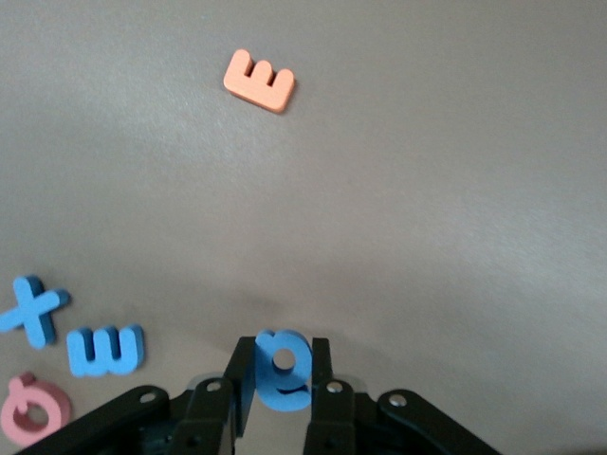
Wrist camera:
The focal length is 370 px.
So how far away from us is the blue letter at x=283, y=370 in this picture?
15.0 centimeters
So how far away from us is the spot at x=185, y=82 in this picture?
18.6 centimeters
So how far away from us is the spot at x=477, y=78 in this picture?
18.6 centimeters
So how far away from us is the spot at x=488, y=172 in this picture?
18.9 centimeters
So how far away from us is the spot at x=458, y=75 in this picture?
18.6 centimeters
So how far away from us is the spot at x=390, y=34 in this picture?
18.4 centimeters
